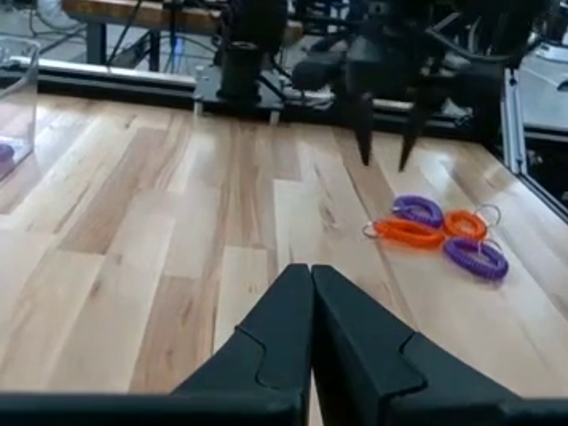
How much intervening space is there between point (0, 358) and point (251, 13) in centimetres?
51.4

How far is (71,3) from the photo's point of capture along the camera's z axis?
1.414m

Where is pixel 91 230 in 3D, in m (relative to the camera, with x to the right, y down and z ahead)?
(-0.156, 0.014, 0.414)

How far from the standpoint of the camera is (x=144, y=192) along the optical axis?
48.3 cm

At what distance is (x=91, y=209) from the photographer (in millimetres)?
443

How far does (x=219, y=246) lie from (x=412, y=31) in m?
0.233

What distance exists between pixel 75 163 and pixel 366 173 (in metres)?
0.319

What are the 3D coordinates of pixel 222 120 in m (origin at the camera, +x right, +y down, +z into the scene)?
(-0.084, -0.126, 0.700)

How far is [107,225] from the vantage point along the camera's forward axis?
0.422 meters

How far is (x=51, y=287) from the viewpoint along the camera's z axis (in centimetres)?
34.2

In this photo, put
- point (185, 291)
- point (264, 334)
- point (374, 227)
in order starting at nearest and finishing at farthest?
point (264, 334), point (185, 291), point (374, 227)

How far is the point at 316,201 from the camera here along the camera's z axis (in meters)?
0.516

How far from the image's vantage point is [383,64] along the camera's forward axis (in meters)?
0.417

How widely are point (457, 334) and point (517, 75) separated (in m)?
0.515

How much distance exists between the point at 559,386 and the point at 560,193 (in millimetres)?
613

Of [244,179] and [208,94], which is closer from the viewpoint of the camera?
[244,179]

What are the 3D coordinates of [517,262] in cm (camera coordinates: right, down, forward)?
(20.7, 4.4, 46.3)

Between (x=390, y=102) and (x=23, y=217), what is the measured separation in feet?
1.785

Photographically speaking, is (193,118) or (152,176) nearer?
(152,176)

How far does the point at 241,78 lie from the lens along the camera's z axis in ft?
2.332

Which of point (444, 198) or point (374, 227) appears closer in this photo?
point (374, 227)

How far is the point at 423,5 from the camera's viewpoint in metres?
0.418

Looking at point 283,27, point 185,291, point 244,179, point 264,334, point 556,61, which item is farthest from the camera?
point 556,61
